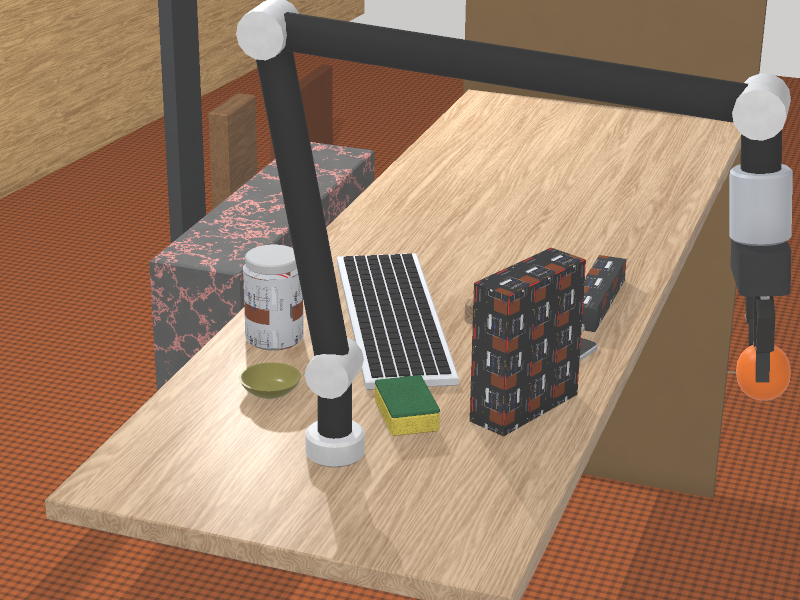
The keyboard at pixel (395, 319) vs the point at (196, 340): is the first one farther from the camera? (Y/N) -> N
Work out how far the bowl at pixel (270, 379) is from the camera's viewpoint. -> 7.5 ft
Estimate how far from the lens the box at pixel (526, 340) is. -> 7.0 ft
Say the depth of the point at (145, 146). -> 18.8 ft
From the camera, how far is the point at (759, 361)? -> 6.0 ft
